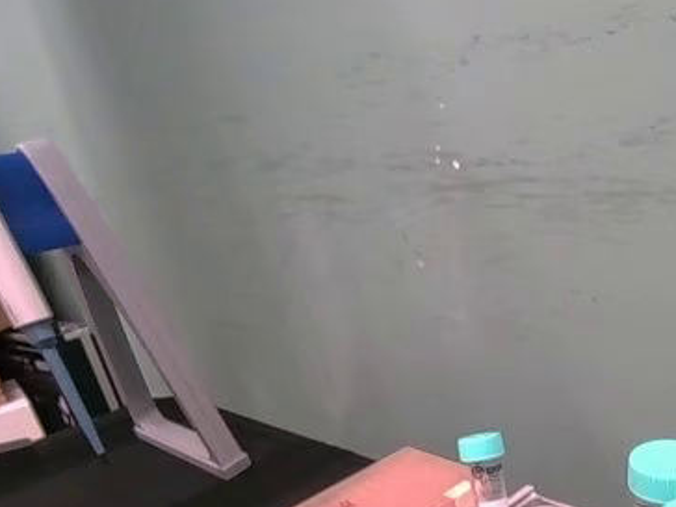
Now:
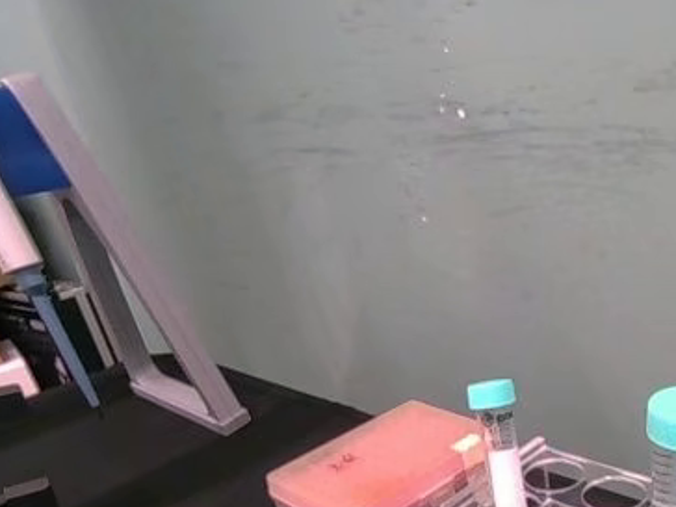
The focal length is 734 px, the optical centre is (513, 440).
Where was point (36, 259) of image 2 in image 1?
[45, 313]
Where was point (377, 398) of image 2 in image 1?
[375, 442]
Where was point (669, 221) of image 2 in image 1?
[657, 268]
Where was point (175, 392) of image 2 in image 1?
[177, 437]
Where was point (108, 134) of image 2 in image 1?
[114, 181]
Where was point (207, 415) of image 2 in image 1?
[208, 459]
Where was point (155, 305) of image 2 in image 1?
[159, 355]
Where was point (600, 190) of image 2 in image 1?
[590, 238]
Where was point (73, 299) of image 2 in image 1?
[78, 340]
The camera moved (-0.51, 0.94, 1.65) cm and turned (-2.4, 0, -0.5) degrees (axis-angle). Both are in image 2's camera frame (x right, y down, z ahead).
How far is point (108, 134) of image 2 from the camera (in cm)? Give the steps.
Match in image 1: (114, 181)
Lens distortion: small
Corrected for the turn = (114, 181) rotated by (2.4, 0, 0.5) degrees = (110, 142)
Parallax in y = 142 − 134 = 8 px, too small to triangulate
Estimated depth ≈ 124.2 cm
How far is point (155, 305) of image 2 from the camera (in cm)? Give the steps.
Match in image 1: (159, 355)
Lens distortion: small
Corrected for the turn = (159, 355) rotated by (2.4, 0, 0.5) degrees = (158, 321)
Parallax in y = 321 − 305 = 16 px
Pixels from centre = 321 − 440 = -119 px
Depth = (focal length × move down − pixels from centre × move ahead) ÷ parallax = (734 × 0.94 − (-119) × 1.65) ÷ 16 = (689.96 − (-196.35)) ÷ 16 = 886.31 ÷ 16 = 55.4 cm
